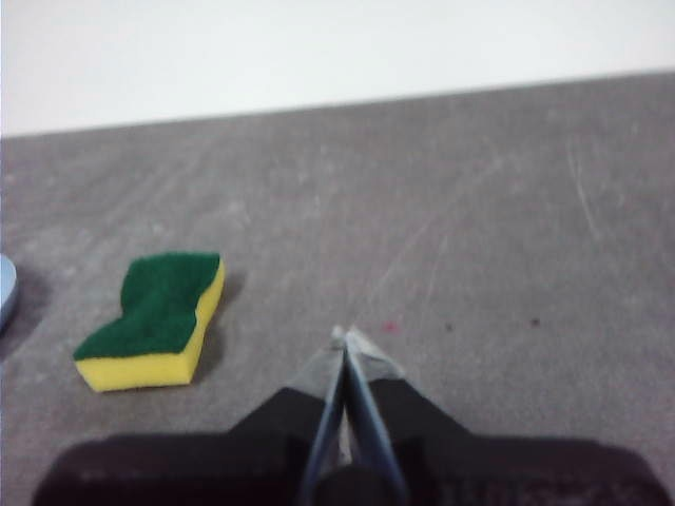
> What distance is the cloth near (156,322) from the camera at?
0.289 metres.
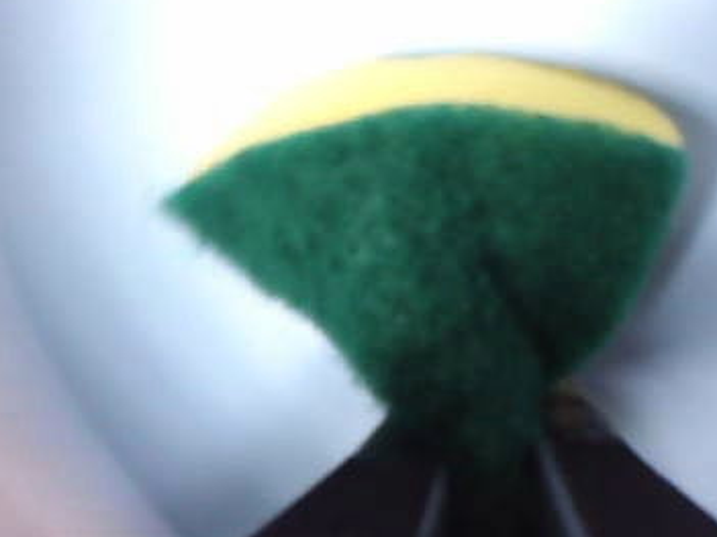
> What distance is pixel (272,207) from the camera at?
0.123 metres.
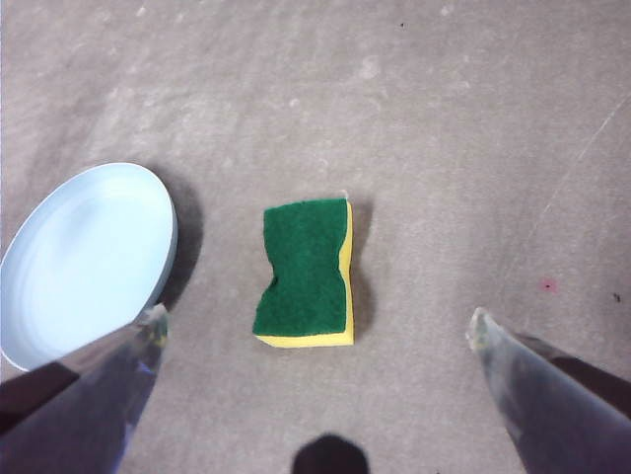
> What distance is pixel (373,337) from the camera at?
0.304 metres.
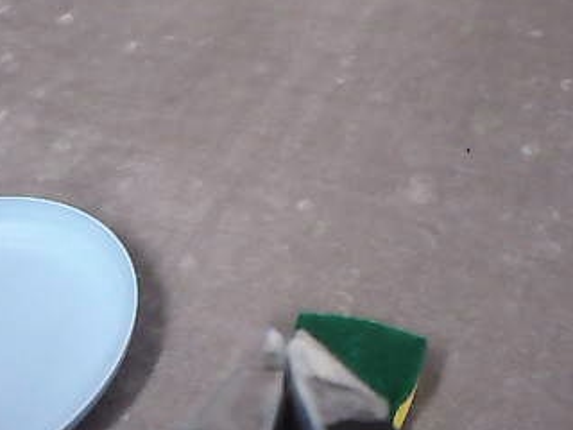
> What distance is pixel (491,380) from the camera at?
0.418 metres.
